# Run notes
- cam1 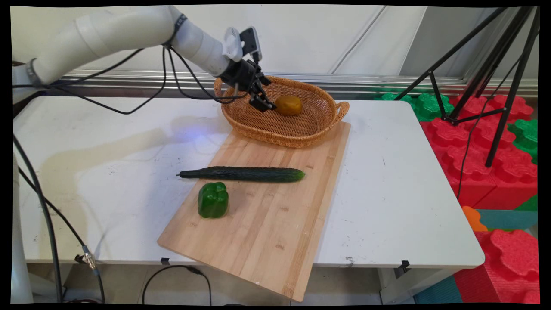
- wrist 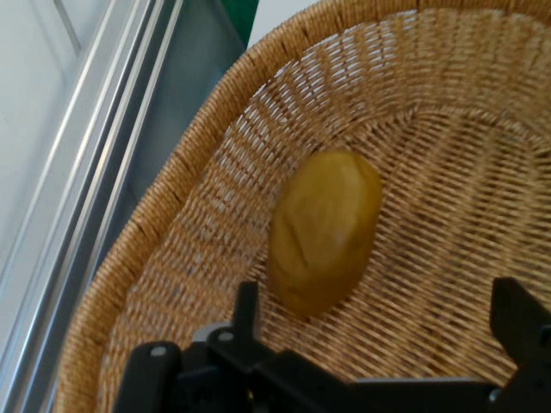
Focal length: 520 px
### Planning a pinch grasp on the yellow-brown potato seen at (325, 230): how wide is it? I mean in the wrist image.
The yellow-brown potato seen at (325, 230): about 5.4cm.

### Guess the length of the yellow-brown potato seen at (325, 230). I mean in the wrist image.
9.1cm or so.

